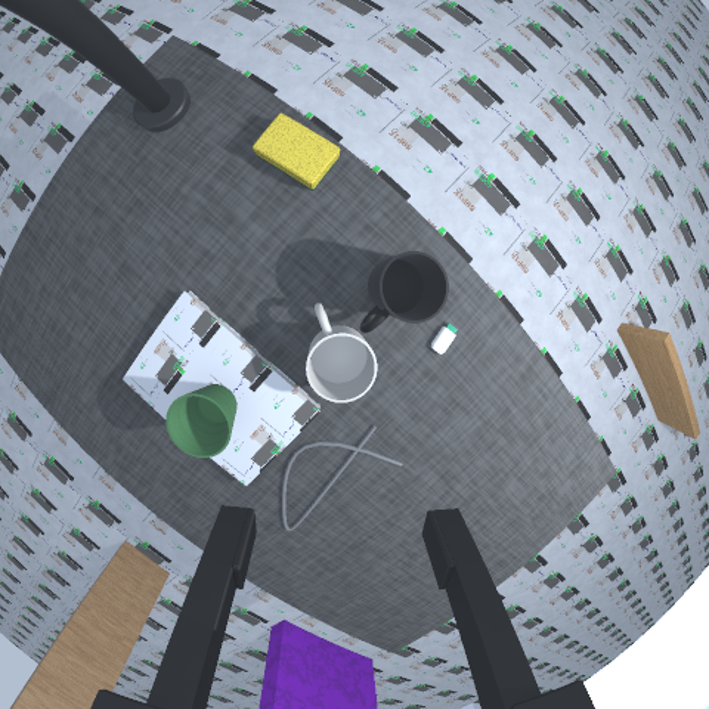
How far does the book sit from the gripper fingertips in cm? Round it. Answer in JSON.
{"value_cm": 36}
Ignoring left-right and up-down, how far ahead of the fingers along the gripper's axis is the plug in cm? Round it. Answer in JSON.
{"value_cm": 35}
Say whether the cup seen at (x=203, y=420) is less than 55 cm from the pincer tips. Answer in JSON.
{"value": true}
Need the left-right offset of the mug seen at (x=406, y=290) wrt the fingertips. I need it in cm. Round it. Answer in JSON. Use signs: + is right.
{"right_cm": 10}
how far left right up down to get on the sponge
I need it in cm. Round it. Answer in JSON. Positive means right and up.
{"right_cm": -4, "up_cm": 24}
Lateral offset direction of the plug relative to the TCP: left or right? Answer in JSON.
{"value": "right"}
